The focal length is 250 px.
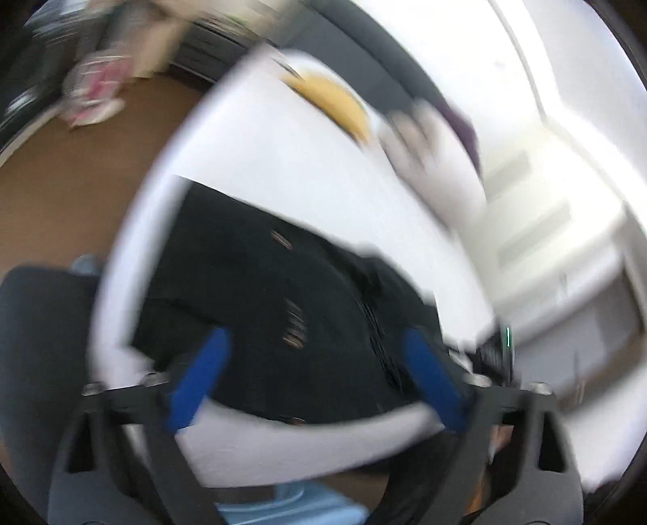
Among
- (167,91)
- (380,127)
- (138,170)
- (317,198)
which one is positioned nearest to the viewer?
(317,198)

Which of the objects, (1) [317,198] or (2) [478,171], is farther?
(2) [478,171]

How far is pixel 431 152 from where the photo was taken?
121.1 cm

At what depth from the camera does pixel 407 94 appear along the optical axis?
1660 mm

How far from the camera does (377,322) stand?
36.2cm

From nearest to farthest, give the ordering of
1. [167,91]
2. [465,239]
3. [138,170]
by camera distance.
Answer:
[138,170], [167,91], [465,239]

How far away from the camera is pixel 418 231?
0.968m

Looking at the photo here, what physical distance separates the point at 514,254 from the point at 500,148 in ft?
4.111

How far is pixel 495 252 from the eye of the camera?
2.258 meters

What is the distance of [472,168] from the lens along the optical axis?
1184mm

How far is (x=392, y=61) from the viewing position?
1418 millimetres

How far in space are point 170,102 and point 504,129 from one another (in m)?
3.122

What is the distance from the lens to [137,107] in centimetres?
88.6

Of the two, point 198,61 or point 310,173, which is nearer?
point 310,173

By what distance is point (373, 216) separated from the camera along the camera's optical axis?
68.3 cm

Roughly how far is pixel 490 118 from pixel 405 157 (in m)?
1.619

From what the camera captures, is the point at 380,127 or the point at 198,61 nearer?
the point at 198,61

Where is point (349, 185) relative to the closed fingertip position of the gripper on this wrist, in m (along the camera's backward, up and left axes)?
(-0.548, 0.245, -0.092)

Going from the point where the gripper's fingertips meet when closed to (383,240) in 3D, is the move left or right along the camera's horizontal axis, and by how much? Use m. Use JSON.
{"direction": "right", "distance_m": 0.176}

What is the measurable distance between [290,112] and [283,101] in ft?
0.261

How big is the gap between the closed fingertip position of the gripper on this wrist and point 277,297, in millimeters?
137

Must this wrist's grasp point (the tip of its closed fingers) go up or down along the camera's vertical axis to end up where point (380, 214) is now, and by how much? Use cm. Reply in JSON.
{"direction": "up", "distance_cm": 17.7}

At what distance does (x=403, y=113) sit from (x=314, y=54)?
0.916 meters

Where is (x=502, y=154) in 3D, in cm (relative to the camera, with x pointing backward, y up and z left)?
(-218.7, 128.9, -224.1)

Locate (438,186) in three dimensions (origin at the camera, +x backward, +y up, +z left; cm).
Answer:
(-115.3, 38.8, -63.0)

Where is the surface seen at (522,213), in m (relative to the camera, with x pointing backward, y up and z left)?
(-2.072, 0.535, -2.312)

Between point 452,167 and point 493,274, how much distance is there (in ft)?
5.808
